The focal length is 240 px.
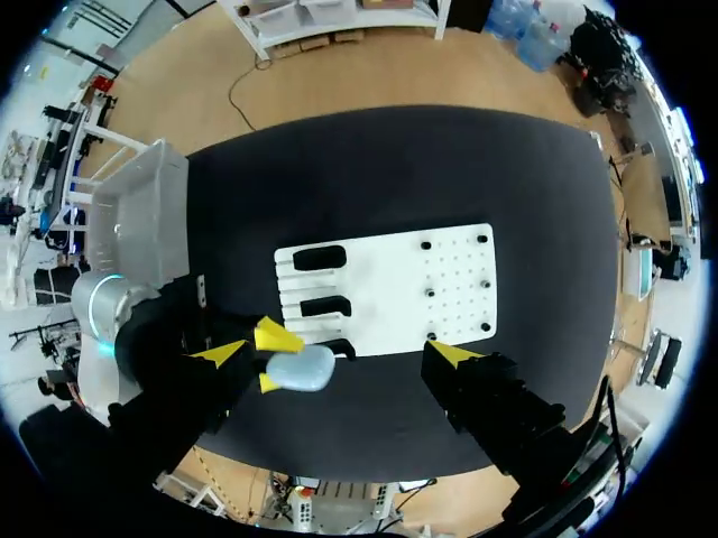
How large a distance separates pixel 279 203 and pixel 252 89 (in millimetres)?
1364

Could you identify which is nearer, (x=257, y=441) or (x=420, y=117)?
(x=420, y=117)

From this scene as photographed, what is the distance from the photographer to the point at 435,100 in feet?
3.185

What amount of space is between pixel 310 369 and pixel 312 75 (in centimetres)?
147.2

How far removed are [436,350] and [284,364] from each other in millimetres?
120

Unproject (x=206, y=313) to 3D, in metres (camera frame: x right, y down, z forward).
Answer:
(-0.122, 0.046, 0.181)

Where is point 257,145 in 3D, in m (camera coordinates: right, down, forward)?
(-0.136, -0.181, 0.320)

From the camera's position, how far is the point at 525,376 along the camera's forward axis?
27.3 cm

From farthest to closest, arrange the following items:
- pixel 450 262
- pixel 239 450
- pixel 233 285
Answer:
pixel 239 450, pixel 233 285, pixel 450 262

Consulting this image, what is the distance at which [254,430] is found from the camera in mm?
350

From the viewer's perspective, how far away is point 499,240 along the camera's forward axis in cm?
27.8

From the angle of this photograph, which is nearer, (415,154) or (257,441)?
(415,154)

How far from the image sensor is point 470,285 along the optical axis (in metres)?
0.280

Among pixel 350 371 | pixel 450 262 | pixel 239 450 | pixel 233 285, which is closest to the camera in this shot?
pixel 450 262

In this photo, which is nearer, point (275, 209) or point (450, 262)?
point (450, 262)

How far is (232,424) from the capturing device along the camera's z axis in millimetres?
357

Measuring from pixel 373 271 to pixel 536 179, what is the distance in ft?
0.978

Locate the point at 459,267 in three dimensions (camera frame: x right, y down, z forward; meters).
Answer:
(0.148, 0.008, 0.282)

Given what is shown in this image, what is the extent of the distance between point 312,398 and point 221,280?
0.235m

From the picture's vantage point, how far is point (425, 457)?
303 millimetres

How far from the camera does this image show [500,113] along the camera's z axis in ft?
0.860

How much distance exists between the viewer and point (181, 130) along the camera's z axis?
121.6 centimetres

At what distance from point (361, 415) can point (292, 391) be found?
0.116 metres
